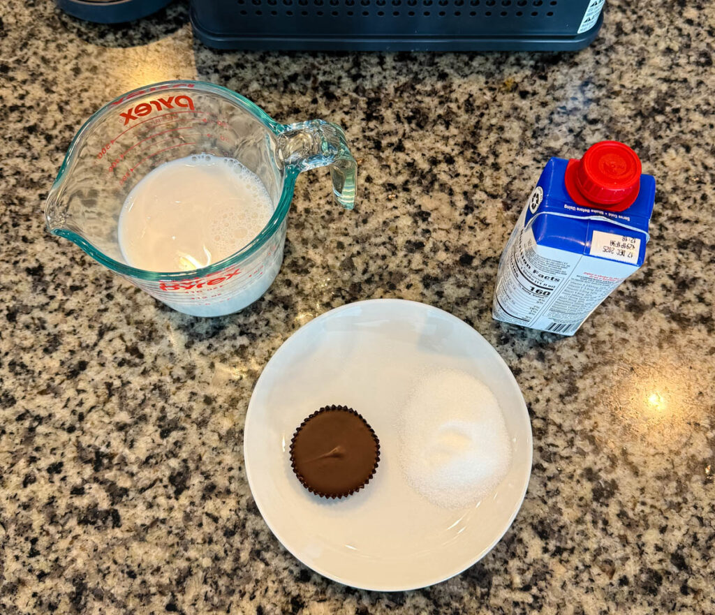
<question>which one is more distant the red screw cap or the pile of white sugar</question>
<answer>pile of white sugar</answer>
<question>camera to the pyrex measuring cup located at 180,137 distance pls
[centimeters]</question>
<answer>49.0</answer>
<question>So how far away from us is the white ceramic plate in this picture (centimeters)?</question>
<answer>48.1</answer>
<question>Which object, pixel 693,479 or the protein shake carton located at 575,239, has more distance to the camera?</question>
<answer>pixel 693,479</answer>
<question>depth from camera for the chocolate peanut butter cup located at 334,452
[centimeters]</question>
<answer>45.6</answer>
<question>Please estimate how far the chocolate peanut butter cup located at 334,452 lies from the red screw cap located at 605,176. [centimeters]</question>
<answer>19.4</answer>
